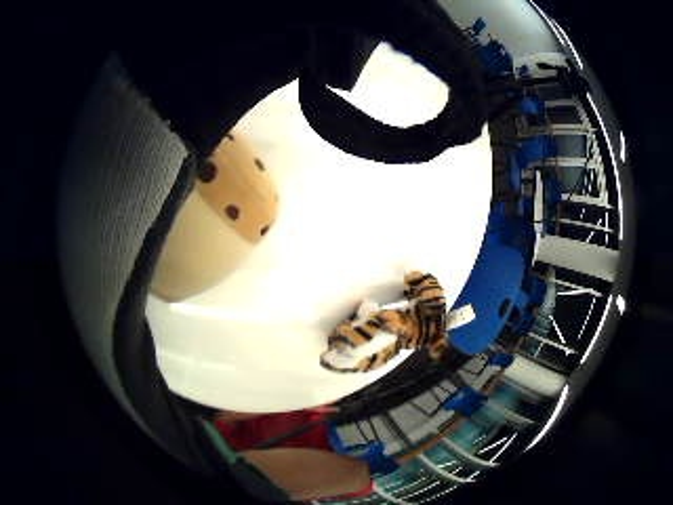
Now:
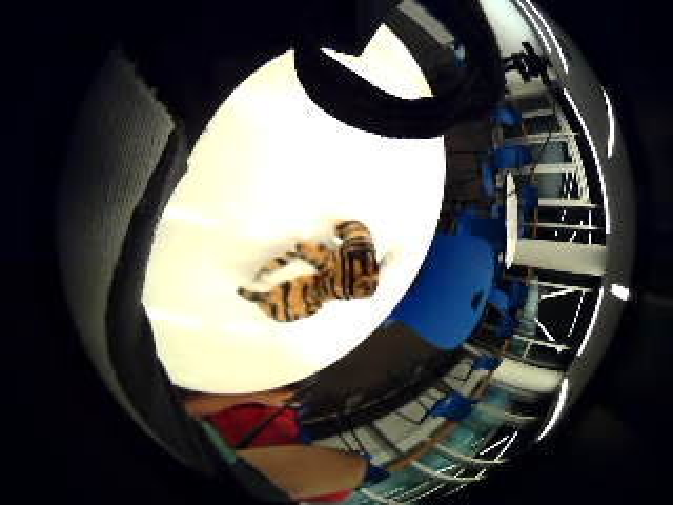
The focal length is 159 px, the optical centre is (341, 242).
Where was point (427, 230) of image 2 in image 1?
[474, 252]
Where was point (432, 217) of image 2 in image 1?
[479, 239]
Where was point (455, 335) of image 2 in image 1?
[480, 343]
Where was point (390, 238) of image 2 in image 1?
[444, 271]
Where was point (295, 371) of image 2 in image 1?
[345, 391]
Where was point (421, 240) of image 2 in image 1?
[468, 264]
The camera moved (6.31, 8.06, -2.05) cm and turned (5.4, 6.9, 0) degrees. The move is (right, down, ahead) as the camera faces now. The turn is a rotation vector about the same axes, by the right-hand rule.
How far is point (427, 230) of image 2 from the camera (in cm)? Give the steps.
Match in image 1: (474, 252)
Lens distortion: too large to triangulate
Estimated depth: about 34.5 cm
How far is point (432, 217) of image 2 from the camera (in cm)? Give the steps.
Match in image 1: (479, 239)
Lens distortion: too large to triangulate
Estimated depth: about 34.6 cm
